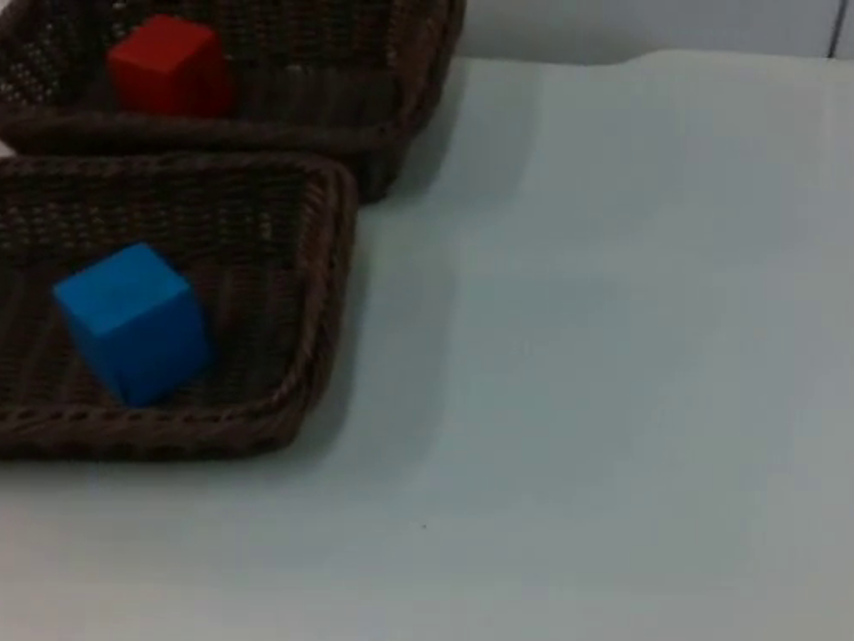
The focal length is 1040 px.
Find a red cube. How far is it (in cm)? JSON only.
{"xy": [169, 69], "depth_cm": 61.4}
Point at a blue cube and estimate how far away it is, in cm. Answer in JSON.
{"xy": [132, 311], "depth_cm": 48.3}
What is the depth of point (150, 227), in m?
0.576
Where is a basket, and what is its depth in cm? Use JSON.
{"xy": [256, 225], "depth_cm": 57.2}
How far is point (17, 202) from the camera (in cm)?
57.4
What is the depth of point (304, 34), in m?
0.702
